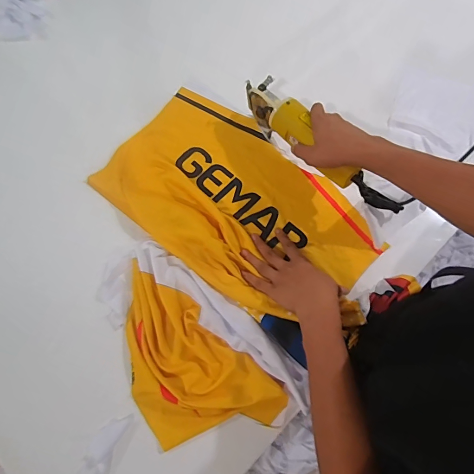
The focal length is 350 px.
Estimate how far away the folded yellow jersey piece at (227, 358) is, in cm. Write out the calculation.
Edge pixels: (164, 250), (164, 450)
Physical span ≈ 28.7 cm
Span in the image = 450 - 250 = 200 px
Depth = focal length × physical span / span in the image = 350 × 28.7 / 200 = 50.2 cm
